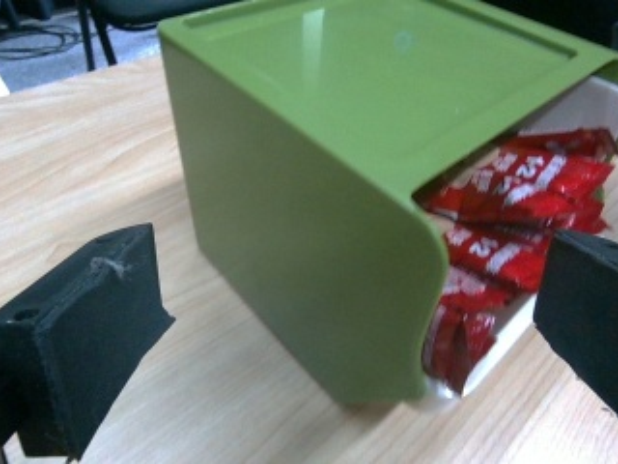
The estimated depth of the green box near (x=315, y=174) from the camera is 5 inches.
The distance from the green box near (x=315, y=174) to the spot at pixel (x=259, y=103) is 1 inch.
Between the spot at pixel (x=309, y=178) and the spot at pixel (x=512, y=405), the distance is 6 inches.
